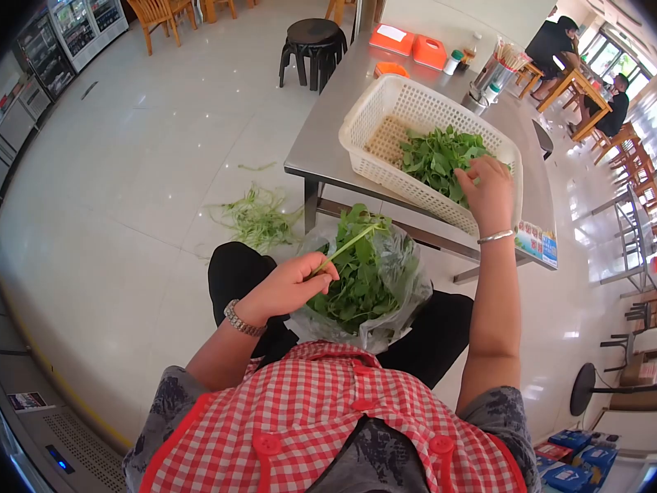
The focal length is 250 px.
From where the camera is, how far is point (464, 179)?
35.6 centimetres

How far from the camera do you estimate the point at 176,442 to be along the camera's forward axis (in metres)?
0.131

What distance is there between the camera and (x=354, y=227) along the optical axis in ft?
1.337

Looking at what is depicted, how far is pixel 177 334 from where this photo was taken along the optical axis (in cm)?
84.9

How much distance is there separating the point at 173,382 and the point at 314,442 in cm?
18.0

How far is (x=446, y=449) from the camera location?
15.7 cm

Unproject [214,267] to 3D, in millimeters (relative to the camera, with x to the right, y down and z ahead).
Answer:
(-246, 43, 505)

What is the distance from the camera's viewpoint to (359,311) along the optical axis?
0.612 metres

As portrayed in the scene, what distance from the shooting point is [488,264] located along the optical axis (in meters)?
0.317

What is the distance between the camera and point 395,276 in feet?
2.033

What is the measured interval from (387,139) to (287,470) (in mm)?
617

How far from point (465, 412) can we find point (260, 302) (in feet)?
0.992

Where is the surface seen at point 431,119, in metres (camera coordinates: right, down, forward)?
(0.252, -0.318, 0.531)

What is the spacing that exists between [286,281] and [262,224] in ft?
2.441

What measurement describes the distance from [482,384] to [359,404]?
6.84 inches

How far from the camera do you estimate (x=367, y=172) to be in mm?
479

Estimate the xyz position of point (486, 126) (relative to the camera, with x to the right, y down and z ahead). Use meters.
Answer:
(0.378, -0.296, 0.473)

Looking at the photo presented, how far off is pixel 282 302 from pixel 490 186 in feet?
1.120
